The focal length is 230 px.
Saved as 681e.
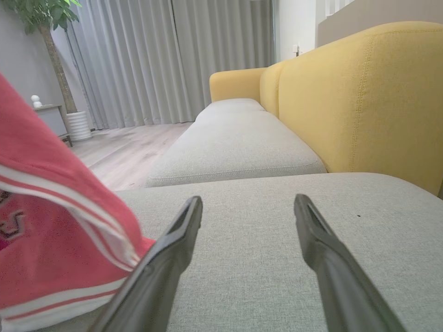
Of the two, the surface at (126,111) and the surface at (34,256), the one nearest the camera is the surface at (34,256).
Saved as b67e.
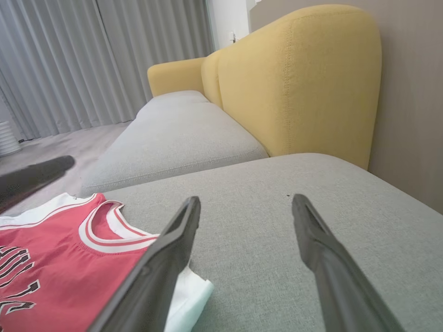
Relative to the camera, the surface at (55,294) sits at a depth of 0.229 m.
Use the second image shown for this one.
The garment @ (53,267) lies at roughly 0.255 m from the camera.
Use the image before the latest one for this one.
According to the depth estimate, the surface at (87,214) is 0.172 m from the camera.
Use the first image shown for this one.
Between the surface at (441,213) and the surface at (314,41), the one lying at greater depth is the surface at (314,41).
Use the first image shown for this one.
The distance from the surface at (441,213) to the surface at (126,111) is 4.249 m.
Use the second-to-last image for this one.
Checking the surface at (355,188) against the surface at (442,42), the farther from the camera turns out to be the surface at (442,42).
